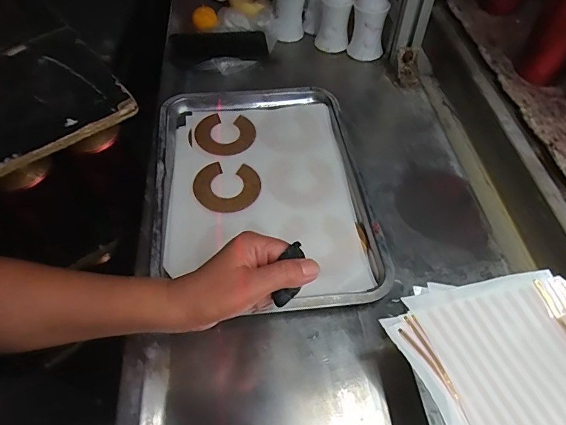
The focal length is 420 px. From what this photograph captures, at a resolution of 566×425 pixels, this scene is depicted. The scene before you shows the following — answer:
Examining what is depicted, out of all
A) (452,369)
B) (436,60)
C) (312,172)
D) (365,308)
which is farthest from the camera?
(436,60)

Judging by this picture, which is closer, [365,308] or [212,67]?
[365,308]

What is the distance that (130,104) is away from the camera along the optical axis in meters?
0.502

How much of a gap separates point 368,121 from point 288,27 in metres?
0.234

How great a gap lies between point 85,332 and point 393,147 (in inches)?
18.21

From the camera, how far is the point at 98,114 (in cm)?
50.0

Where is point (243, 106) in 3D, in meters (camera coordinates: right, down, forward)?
(-0.059, -0.158, 0.620)

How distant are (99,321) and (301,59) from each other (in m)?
0.561

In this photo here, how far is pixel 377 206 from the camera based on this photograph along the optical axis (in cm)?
53.0

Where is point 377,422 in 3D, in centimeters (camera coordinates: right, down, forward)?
(8.3, 18.6, 38.7)

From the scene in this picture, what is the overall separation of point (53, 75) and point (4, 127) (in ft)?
0.310

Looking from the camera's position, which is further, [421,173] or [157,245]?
[421,173]

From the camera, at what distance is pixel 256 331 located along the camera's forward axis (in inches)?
17.48

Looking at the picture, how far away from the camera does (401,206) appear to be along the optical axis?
0.538 meters

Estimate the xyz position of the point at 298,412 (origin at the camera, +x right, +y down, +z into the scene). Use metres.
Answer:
(0.014, 0.182, 0.395)

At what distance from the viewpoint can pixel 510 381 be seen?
0.371 metres

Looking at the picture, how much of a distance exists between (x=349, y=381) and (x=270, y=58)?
0.513 m

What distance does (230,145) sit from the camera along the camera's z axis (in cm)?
57.8

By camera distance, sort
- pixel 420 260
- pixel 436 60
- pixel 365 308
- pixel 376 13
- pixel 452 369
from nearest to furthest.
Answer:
pixel 452 369 → pixel 365 308 → pixel 420 260 → pixel 376 13 → pixel 436 60

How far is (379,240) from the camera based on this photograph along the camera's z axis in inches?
19.06

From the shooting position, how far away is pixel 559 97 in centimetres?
64.5

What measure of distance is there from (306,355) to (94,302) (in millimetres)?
205

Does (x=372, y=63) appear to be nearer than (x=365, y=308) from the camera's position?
No
